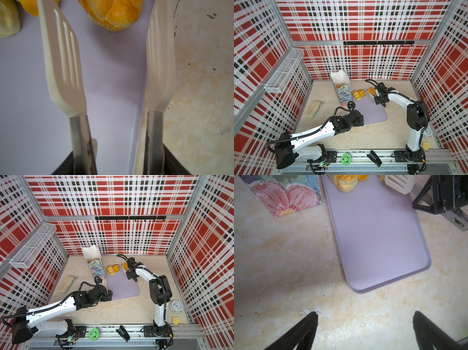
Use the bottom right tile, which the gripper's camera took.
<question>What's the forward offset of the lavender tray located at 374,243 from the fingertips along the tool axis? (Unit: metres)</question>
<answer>0.201</answer>
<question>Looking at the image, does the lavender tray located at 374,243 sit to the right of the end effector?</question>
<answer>Yes</answer>
